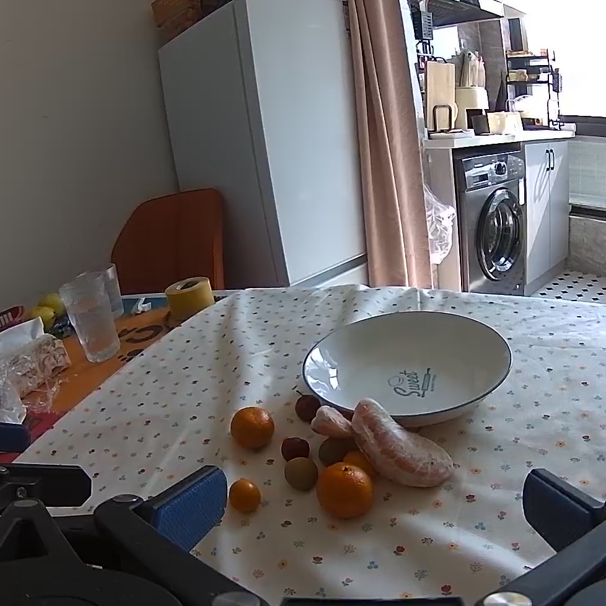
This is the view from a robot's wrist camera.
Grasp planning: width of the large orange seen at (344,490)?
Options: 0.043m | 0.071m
0.043m
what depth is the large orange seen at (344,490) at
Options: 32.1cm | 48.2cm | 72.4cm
32.1cm
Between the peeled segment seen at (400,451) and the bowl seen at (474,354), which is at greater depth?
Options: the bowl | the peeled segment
the bowl
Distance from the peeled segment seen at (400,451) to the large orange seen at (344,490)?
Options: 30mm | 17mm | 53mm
53mm
